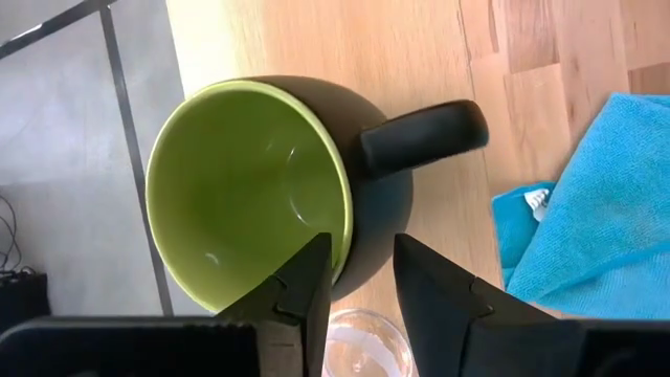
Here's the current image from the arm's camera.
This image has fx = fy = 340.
<question>If we only count the gripper's forward direction, how far is the green-lined dark mug from the fingertips in centimeters? Just the number.</question>
<answer>5.9</answer>
<question>Does the hand's line of travel pass the green-lined dark mug at a distance of 2.3 cm or less?</question>
<answer>no</answer>
